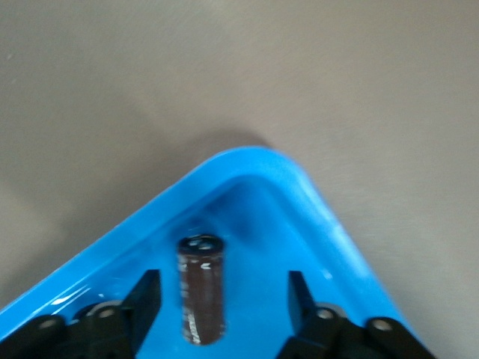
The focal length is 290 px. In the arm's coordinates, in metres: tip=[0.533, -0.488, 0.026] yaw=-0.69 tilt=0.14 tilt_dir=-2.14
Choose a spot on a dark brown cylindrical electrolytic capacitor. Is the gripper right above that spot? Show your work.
Dark brown cylindrical electrolytic capacitor: pixel (200, 252)
Spot straight below the gripper: (223, 288)
Error right in the image ≈ -0.012 m
Error up in the image ≈ 0.024 m
Image right, in the arm's axes = (cos(yaw), sin(yaw)) = (cos(-0.69), sin(-0.69)) = (0.771, -0.637)
Image up, in the arm's axes = (-sin(yaw), cos(yaw)) = (0.637, 0.771)
Move = error right × image right + error up × image up = -0.012 × (0.771, -0.637) + 0.024 × (0.637, 0.771) = (0.006, 0.026) m
New position = tip + move = (0.533, -0.488) + (0.006, 0.026) = (0.539, -0.462) m
Distance to move = √(0.006² + 0.026²) = 0.027 m
Lined up (within 0.02 m)? 0.027 ≥ 0.02, so no
